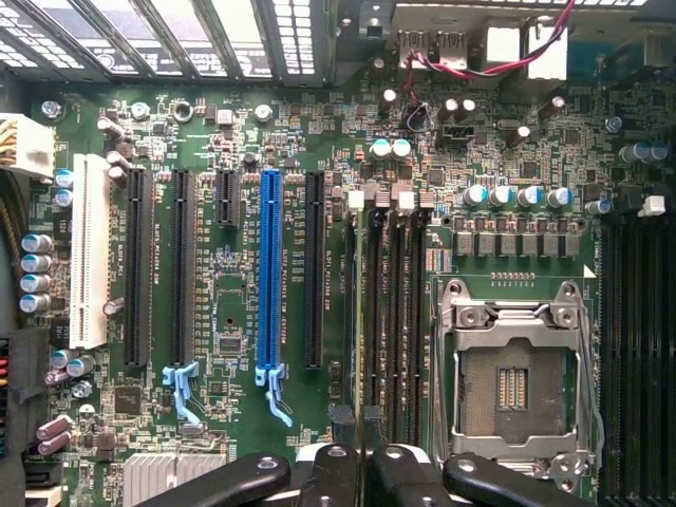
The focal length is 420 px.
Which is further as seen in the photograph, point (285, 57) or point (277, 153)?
point (277, 153)

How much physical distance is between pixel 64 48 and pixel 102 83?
0.030 meters

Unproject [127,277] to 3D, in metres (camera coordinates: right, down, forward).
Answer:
(-0.096, 0.009, 0.189)

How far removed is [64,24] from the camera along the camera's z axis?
152 mm

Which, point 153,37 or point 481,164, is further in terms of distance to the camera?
point 481,164

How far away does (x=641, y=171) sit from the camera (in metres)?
0.204

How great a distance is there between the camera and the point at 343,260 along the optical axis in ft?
0.654

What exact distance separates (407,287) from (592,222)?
0.097 metres

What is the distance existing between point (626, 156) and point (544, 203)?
0.047 metres

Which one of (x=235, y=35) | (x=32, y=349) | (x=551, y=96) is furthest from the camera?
(x=551, y=96)

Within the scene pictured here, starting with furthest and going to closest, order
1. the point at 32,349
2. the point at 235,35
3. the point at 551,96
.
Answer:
1. the point at 551,96
2. the point at 32,349
3. the point at 235,35

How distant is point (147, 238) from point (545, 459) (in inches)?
8.49

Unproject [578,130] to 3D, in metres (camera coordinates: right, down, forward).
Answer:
(0.119, -0.063, 0.204)

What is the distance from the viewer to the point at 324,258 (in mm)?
197

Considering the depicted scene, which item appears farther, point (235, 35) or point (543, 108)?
point (543, 108)

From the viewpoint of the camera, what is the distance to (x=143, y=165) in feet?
0.648

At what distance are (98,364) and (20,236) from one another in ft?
0.229

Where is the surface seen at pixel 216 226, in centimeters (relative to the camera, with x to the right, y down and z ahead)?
(-5.8, -1.5, 19.8)

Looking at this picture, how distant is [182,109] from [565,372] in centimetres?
22.4

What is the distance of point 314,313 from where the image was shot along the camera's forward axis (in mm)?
195

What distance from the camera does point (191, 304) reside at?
19.5cm

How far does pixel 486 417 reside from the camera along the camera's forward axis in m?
0.197

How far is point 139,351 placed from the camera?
187 mm
